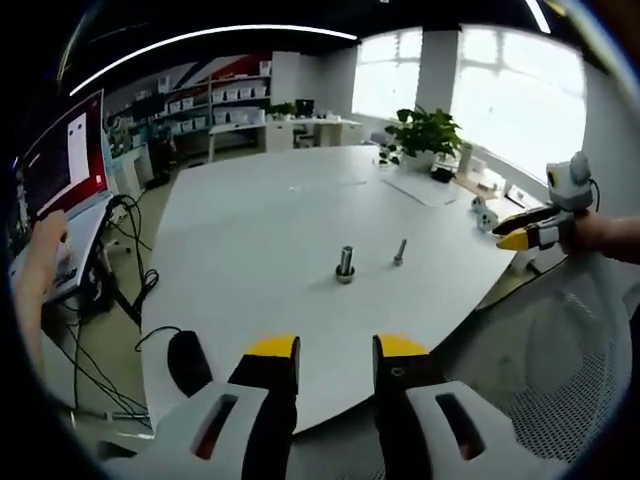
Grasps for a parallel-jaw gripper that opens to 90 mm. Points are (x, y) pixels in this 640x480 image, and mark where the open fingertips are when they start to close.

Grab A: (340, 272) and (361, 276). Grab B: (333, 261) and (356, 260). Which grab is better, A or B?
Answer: B

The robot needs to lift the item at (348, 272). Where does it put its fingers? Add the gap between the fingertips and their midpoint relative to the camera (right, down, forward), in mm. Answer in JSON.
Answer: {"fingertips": [[328, 267], [363, 262]], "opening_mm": 64, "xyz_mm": [23, 37, 360]}

